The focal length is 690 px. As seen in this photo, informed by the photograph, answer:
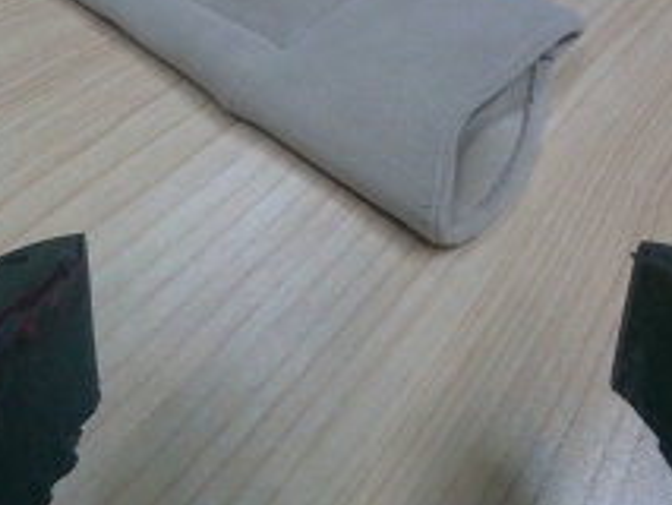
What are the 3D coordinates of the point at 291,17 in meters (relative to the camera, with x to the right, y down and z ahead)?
(-0.012, -0.061, 0.179)

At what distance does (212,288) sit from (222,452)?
3.2 cm

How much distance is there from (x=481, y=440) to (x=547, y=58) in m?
0.105

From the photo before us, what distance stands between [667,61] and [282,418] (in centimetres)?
14.4

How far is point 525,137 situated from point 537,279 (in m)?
0.039

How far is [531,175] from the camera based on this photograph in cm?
15.7

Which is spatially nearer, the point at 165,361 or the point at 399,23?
the point at 165,361

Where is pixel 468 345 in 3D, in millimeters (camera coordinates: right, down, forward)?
(24, 17, 129)

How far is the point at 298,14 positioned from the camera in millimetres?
180

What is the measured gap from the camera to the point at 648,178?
0.527ft

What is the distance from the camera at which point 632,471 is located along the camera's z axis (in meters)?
0.118

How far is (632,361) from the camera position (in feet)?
0.314

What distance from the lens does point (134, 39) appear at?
171 millimetres

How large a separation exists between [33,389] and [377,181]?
0.089 meters

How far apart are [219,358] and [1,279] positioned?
0.049 metres

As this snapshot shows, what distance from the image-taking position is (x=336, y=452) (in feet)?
0.373

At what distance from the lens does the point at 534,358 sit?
129mm

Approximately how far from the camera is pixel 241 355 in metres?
0.122

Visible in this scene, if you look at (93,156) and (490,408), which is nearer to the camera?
(490,408)

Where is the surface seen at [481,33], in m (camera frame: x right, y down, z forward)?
(0.037, -0.057, 0.181)

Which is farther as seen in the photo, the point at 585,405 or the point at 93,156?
the point at 93,156

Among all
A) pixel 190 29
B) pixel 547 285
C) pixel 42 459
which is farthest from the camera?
pixel 190 29

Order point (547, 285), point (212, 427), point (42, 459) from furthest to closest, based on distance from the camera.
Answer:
point (547, 285)
point (212, 427)
point (42, 459)
